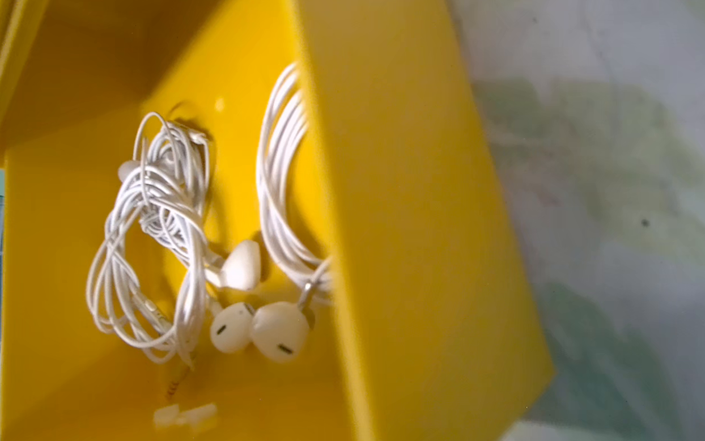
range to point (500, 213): 8.3 centimeters
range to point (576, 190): 7.8 centimeters
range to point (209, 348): 15.8 centimeters
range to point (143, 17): 19.4 centimeters
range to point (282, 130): 12.5 centimeters
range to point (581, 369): 7.7 centimeters
